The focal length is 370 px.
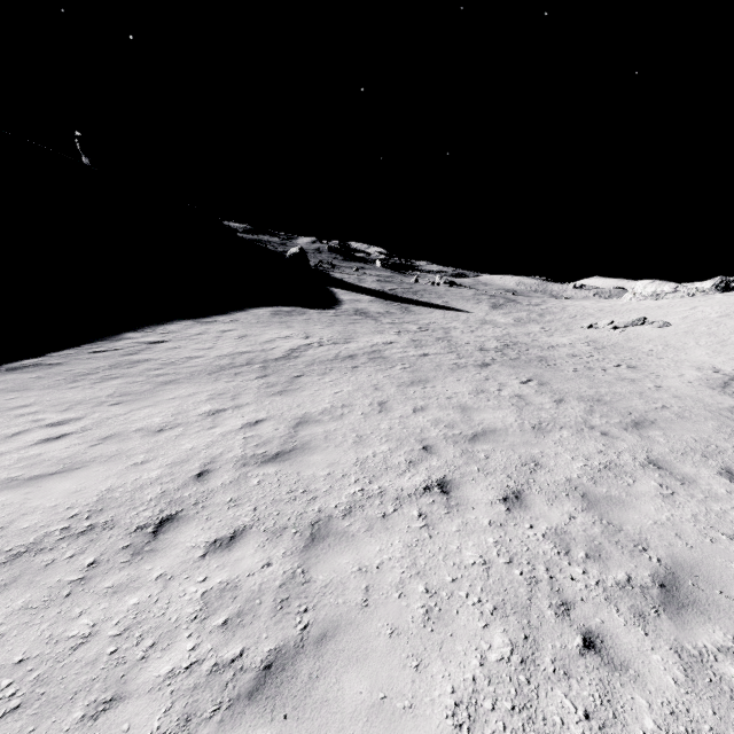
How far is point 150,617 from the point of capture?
12.3 feet

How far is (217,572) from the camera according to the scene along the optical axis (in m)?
4.29

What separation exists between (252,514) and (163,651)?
2.03 m

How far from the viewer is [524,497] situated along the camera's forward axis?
18.6ft

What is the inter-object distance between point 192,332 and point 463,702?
19.6 m

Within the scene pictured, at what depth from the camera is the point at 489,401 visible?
33.4 ft

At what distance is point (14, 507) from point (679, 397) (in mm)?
15964

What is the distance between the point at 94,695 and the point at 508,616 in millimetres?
3701

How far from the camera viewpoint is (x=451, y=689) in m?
2.97

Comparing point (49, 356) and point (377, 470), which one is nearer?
point (377, 470)

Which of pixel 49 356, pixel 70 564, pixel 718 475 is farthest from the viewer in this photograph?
pixel 49 356

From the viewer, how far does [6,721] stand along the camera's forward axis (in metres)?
2.83

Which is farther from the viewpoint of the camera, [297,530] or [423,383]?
[423,383]

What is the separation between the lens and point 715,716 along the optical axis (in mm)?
2773

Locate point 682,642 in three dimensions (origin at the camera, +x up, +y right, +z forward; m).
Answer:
(-2.52, 2.89, 3.36)

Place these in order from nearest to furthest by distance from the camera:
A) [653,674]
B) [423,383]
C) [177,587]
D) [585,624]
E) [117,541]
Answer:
[653,674] < [585,624] < [177,587] < [117,541] < [423,383]

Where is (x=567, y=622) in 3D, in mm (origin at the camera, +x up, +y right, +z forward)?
(-2477, 1943, 3562)

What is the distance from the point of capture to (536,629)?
349cm

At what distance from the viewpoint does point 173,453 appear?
7.26 metres

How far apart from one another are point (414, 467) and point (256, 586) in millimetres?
3286

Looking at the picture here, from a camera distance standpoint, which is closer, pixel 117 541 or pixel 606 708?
pixel 606 708

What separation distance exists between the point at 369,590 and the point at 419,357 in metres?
12.5

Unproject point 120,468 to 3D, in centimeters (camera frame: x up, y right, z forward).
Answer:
(-185, -449, 670)
